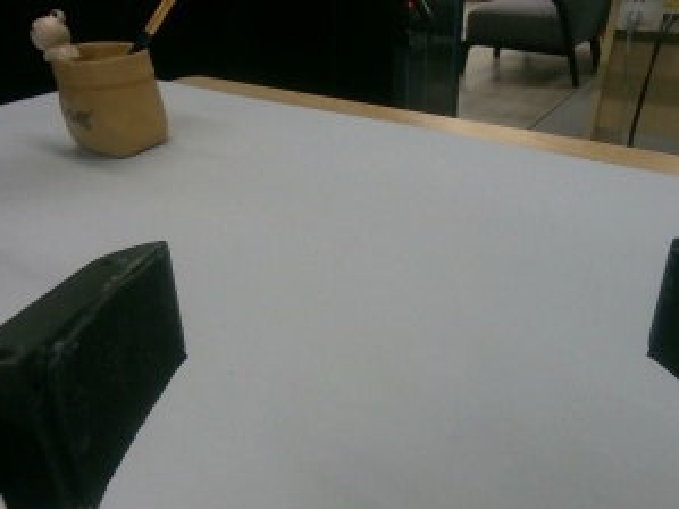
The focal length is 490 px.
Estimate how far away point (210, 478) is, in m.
0.168
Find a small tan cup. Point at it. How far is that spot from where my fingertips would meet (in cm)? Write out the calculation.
Where the fingertips would meet: pixel (419, 310), depth ~ 11.2 cm
Small tan cup: pixel (112, 107), depth ~ 39.0 cm
Forward = object depth - fingertip depth = 39.0 - 11.2 = 27.8 cm
Right of the fingertips ~ -22.2 cm
Down from the fingertips ~ -14.1 cm
Total distance = sqrt(forward**2 + right**2 + down**2) = sqrt(27.8**2 + (-22.2)**2 + (-14.1)**2) = 38.3 cm
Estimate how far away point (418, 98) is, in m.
1.820
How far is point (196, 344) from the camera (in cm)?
22.4
